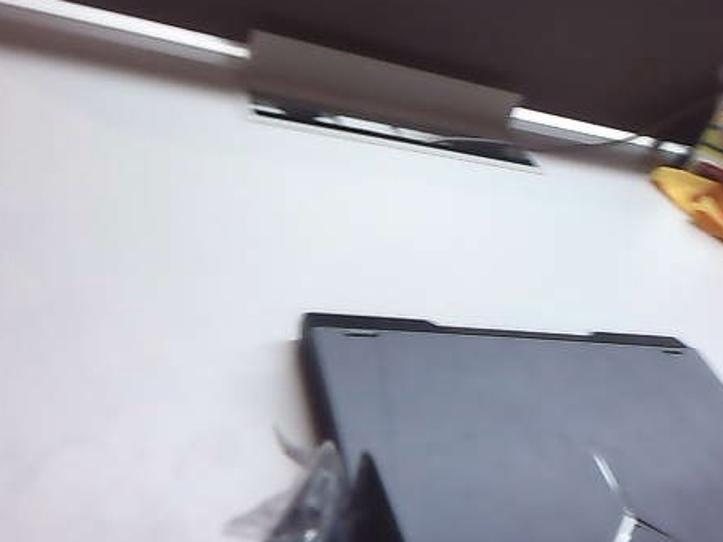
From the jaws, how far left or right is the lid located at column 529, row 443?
0.082 metres to the right
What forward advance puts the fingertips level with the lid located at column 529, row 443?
0.271 metres
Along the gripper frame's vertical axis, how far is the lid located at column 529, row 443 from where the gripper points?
0.296 metres down
